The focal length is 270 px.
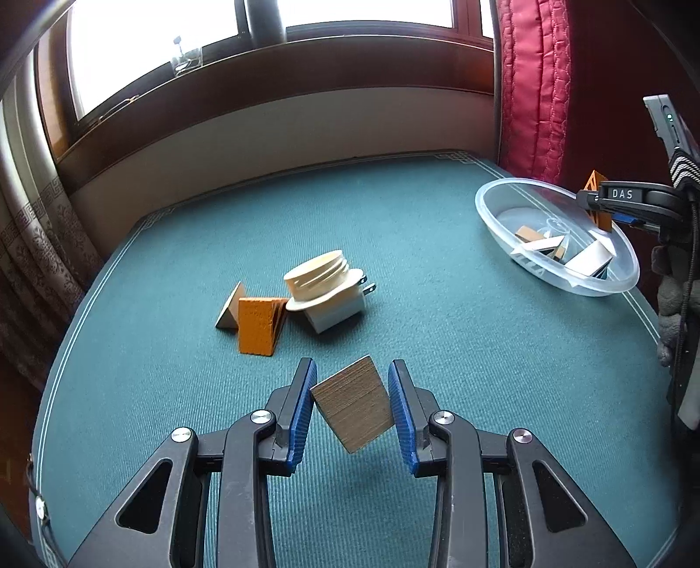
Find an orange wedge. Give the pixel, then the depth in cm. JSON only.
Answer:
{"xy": [258, 326], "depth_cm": 19.4}

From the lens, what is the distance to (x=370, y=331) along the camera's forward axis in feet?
0.66

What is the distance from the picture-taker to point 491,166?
0.43 meters

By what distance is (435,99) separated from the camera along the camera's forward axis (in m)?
0.42

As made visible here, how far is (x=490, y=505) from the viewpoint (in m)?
0.10

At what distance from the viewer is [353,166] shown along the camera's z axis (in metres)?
0.47

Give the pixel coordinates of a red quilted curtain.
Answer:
[534,88]

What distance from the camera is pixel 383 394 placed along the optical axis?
0.361ft

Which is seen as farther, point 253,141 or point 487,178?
point 253,141

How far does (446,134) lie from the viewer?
0.49 m

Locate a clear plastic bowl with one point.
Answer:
(490,192)

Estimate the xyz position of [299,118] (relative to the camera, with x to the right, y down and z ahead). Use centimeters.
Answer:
(-9.6, -33.9, 42.5)

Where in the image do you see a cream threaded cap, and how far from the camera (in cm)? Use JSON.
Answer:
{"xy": [317, 280], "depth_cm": 18.8}

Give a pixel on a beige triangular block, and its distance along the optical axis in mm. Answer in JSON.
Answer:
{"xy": [230, 313], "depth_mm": 202}

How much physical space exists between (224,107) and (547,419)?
621 millimetres

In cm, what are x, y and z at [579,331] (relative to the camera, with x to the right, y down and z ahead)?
(20.0, 3.1, 17.1)

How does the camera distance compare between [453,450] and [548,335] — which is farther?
[548,335]

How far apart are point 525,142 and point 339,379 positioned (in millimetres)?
494

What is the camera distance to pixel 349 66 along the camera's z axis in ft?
1.18

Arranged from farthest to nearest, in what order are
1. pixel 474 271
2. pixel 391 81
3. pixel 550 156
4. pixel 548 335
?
pixel 391 81, pixel 550 156, pixel 474 271, pixel 548 335

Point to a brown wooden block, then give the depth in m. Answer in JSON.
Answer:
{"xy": [352, 404], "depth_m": 0.105}

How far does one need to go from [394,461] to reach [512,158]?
52.1cm

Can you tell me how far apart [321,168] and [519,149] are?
380 mm
